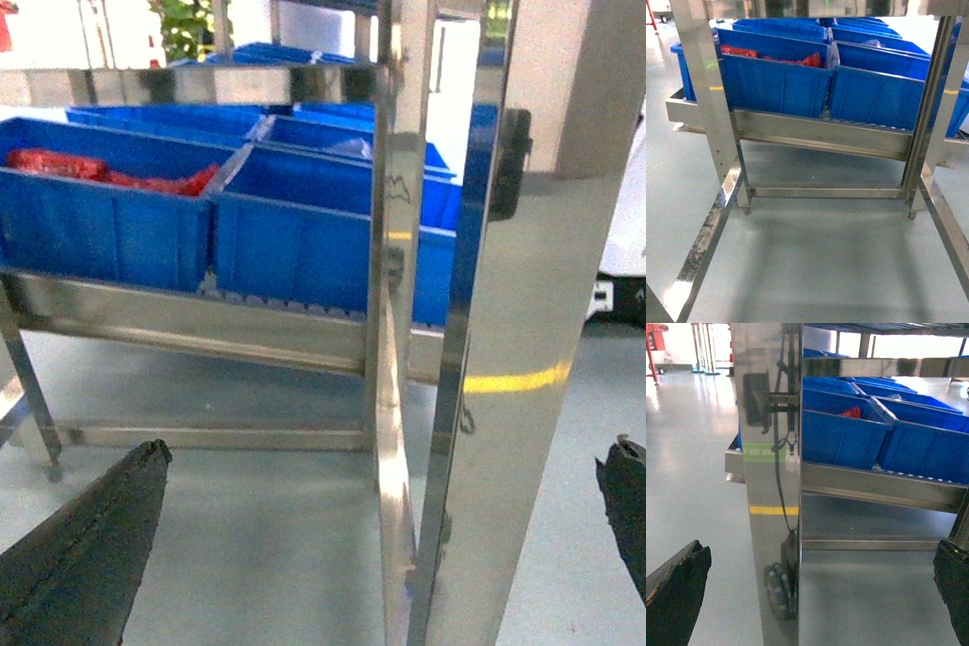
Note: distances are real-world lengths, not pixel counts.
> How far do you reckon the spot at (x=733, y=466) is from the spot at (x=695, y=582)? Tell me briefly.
Somewhere around 786 mm.
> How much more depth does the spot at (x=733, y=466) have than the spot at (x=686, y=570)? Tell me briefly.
Roughly 761 mm farther from the camera.
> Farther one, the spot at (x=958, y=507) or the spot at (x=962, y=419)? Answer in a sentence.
I'd go with the spot at (x=962, y=419).
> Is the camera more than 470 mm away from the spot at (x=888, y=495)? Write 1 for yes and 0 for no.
1
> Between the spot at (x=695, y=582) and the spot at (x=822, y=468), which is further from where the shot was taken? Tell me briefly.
The spot at (x=822, y=468), I'd say.
